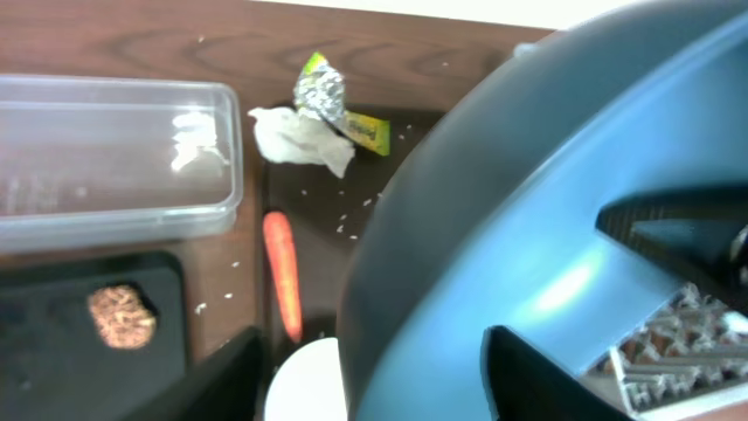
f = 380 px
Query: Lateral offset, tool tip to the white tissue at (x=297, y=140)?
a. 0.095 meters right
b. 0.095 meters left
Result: b
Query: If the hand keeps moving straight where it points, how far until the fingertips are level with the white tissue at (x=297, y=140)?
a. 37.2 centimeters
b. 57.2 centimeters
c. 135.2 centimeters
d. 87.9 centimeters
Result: a
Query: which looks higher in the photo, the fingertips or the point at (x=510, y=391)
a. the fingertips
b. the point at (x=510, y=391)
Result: a
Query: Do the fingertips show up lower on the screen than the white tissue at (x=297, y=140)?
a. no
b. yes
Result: b
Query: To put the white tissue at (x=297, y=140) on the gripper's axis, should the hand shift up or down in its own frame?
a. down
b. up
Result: a
